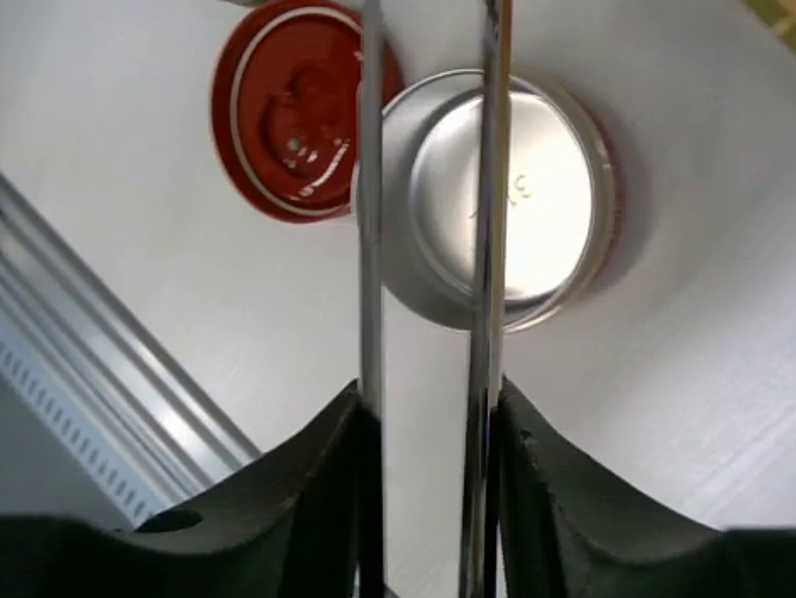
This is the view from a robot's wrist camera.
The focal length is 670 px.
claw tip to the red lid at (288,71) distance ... 26 centimetres
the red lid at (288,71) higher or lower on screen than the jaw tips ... higher
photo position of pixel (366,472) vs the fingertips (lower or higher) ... lower
